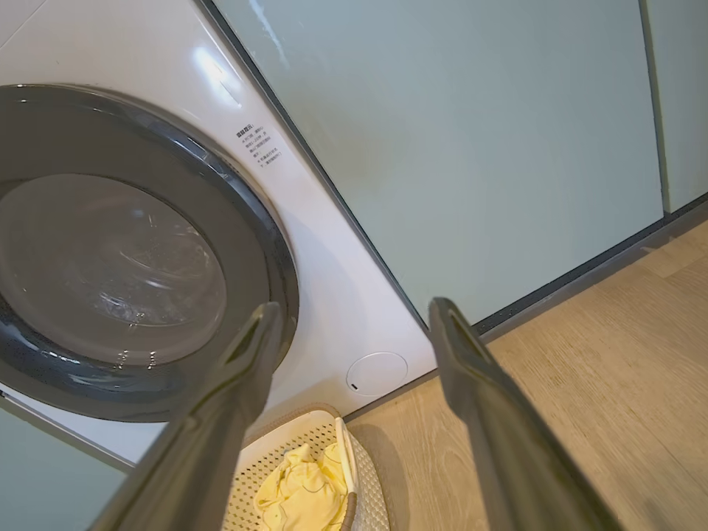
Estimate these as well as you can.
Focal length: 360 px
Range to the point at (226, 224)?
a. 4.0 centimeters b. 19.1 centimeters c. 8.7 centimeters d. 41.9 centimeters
d
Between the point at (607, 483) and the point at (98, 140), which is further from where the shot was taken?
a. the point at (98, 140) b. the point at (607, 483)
b
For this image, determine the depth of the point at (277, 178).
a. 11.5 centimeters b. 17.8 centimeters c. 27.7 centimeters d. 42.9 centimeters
d
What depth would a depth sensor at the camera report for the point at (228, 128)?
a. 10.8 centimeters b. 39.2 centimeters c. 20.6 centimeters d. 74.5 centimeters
b
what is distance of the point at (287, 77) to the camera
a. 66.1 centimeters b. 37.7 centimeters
b
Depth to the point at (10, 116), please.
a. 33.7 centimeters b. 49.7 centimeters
a
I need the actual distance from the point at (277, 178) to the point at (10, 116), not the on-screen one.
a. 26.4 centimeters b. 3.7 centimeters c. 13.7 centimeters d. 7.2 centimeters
a
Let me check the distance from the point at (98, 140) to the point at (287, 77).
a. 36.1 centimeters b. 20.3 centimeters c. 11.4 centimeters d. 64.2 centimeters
b
